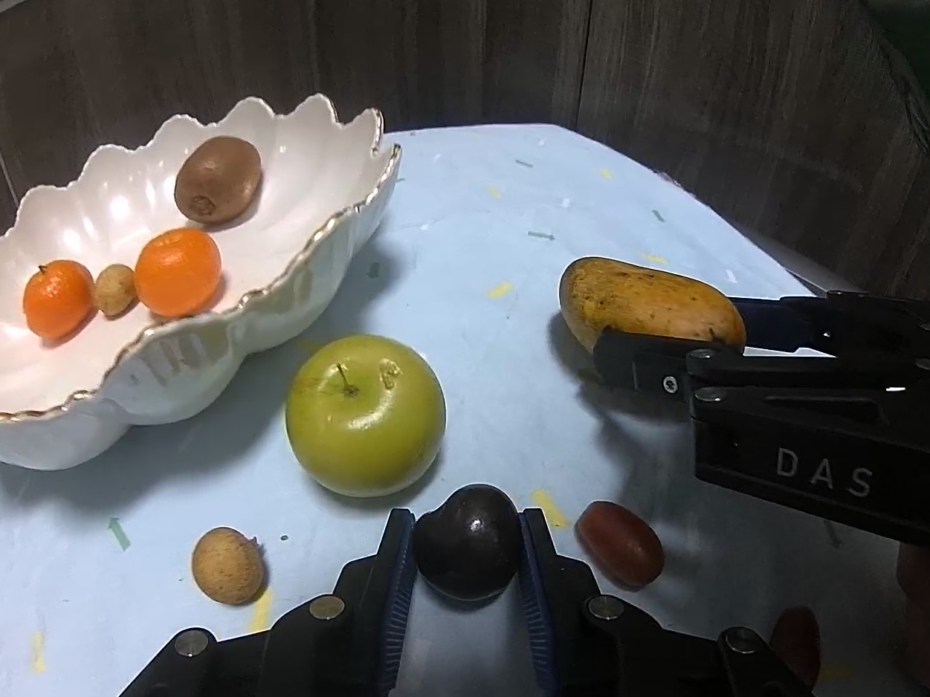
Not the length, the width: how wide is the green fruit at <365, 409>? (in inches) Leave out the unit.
1.8
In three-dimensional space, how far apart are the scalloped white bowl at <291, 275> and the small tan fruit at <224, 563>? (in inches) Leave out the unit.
3.3
